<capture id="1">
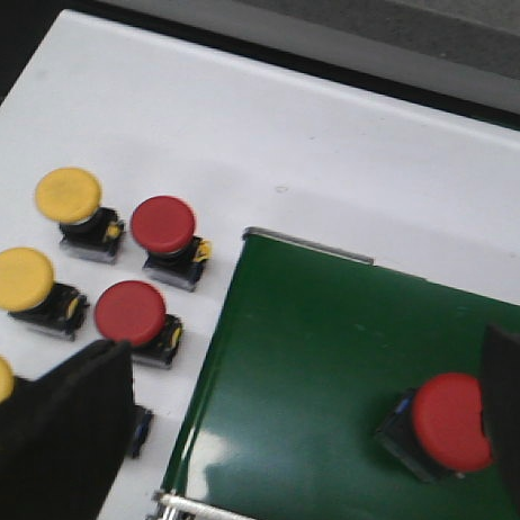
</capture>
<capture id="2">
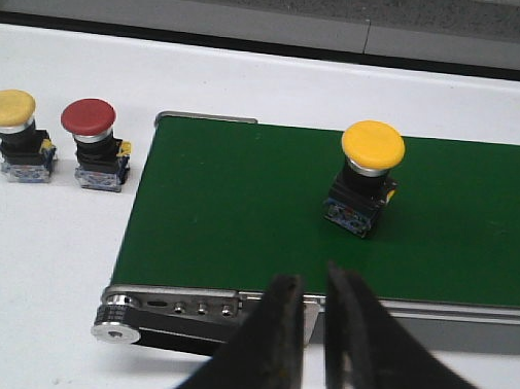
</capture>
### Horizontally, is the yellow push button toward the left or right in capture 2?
right

